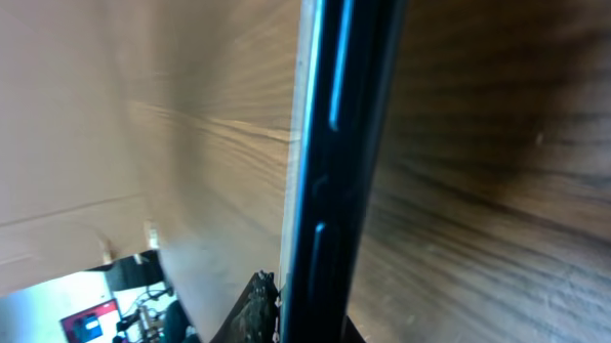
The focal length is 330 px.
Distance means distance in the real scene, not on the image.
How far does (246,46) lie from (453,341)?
0.550 ft

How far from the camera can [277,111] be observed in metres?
0.17

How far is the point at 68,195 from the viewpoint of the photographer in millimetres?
699

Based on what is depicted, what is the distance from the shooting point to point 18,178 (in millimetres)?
645

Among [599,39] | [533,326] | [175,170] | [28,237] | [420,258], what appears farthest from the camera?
[28,237]

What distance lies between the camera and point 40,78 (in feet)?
2.05

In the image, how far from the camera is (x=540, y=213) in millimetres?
85

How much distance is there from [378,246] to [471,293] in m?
0.04

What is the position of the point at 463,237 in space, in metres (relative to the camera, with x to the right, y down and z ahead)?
(0.049, 0.020, 0.104)

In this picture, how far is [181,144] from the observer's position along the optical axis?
34.4 centimetres

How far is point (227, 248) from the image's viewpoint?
0.31m

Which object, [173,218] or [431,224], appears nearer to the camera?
[431,224]

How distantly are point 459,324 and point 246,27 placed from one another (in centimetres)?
16.7

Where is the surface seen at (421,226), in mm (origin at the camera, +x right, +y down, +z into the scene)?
(40, 19, 116)

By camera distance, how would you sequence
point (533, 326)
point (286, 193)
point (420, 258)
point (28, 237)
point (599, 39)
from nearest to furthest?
point (599, 39) → point (533, 326) → point (420, 258) → point (286, 193) → point (28, 237)

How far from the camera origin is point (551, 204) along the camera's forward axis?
0.270 feet

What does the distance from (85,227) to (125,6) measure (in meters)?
0.54

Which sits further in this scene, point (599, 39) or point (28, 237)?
point (28, 237)

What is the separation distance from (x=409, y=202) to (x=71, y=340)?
2.94 metres

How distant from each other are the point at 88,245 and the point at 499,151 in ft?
2.83

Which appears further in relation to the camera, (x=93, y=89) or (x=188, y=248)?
(x=93, y=89)

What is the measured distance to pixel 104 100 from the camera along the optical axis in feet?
2.27

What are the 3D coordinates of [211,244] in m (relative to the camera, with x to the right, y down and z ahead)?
(-0.099, 0.077, 0.347)
